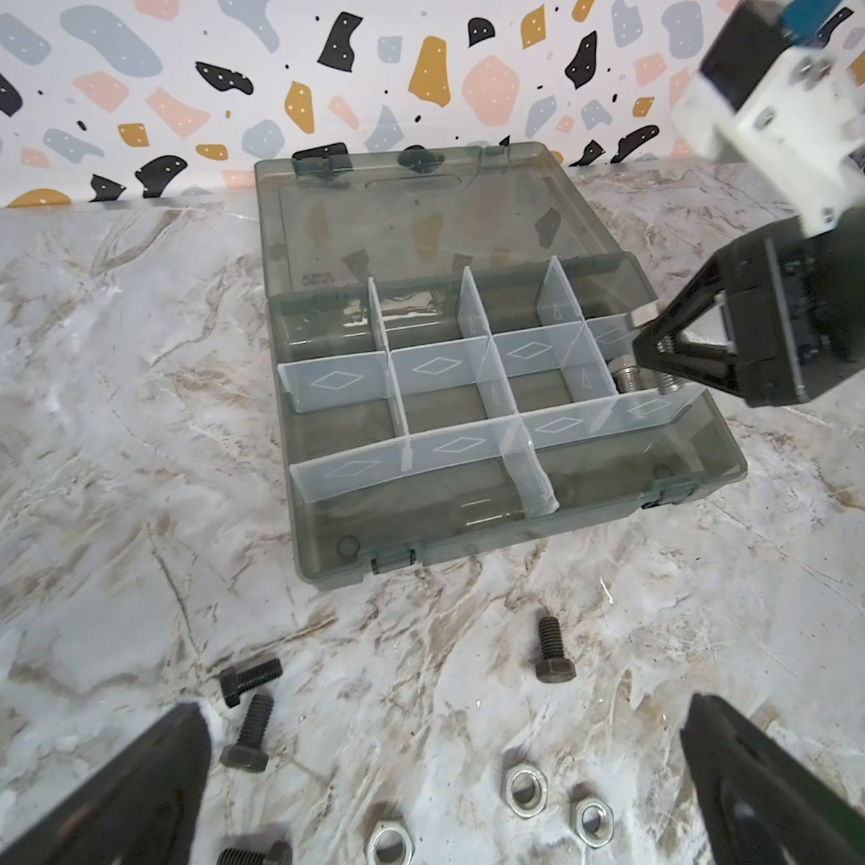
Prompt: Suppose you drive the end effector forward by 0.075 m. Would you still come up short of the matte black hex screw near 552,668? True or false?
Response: True.

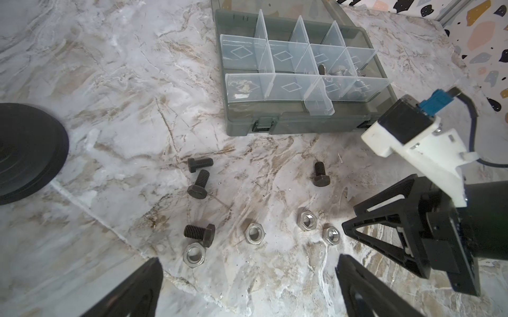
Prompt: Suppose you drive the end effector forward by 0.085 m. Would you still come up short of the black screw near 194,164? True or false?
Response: True.

